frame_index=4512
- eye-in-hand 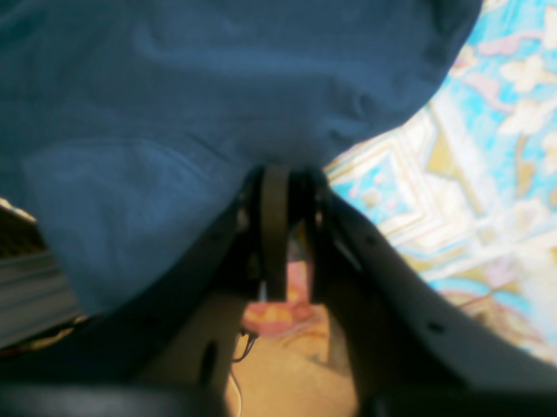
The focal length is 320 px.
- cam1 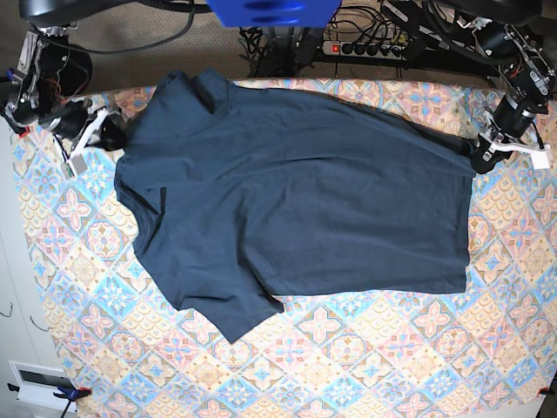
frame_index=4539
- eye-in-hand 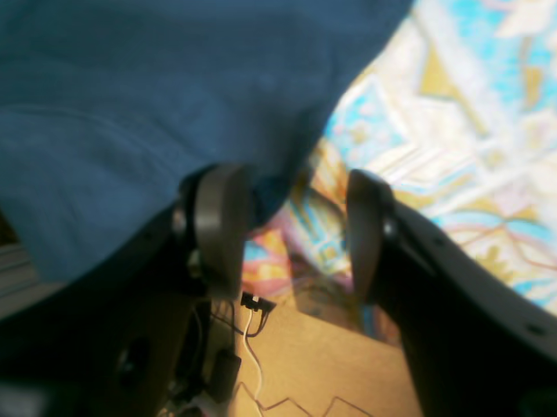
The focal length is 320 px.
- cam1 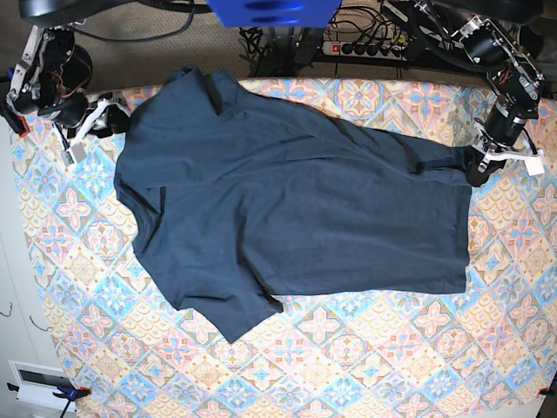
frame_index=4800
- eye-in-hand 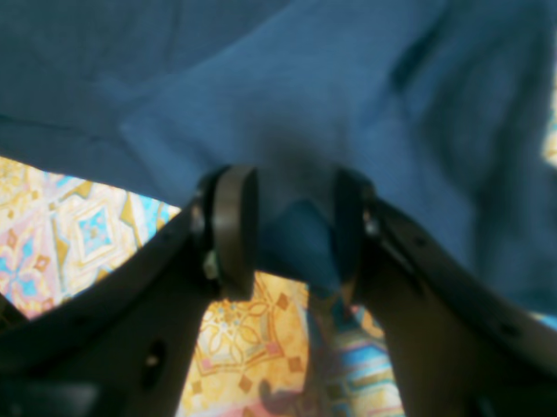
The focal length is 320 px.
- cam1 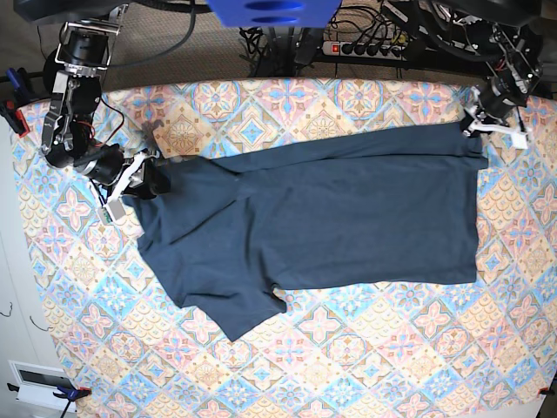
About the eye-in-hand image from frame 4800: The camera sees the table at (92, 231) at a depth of 23.1 cm.
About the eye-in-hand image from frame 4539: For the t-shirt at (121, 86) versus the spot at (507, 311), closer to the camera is the spot at (507, 311).
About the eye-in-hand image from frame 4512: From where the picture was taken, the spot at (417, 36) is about 12.8 cm away.
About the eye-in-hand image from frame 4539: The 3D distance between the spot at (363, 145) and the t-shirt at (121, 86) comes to 12.0 cm.
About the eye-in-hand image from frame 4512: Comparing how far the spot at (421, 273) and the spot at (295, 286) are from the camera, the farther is the spot at (295, 286).
